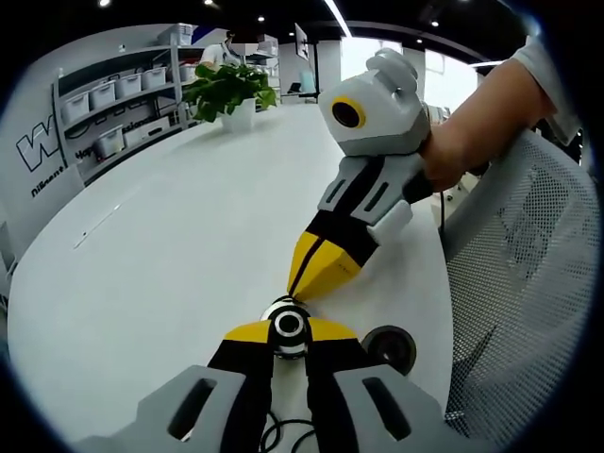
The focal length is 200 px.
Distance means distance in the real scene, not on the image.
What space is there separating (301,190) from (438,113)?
16.280 ft

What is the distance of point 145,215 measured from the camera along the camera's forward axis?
267mm

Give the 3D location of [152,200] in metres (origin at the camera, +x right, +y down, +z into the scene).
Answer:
(-0.280, -0.056, 0.306)

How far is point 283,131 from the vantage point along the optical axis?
2.011ft

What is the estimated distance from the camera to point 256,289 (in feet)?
0.544

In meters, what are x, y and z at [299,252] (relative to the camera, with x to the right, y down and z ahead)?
(0.001, 0.017, 0.148)

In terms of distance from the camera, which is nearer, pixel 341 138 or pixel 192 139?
pixel 341 138

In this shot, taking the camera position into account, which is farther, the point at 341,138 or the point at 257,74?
the point at 257,74

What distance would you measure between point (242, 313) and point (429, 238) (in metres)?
0.222

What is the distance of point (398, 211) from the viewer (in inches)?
4.28

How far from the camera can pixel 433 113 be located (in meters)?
3.281

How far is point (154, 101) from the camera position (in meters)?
1.749

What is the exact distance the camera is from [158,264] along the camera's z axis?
18.6 centimetres

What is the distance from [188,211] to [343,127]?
0.243 metres

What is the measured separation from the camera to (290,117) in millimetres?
883

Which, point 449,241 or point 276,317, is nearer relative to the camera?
point 276,317

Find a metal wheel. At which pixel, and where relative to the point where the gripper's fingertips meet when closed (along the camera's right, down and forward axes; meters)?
[288,326], offset (-0.010, 0.007, 0.009)

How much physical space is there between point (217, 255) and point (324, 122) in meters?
0.758
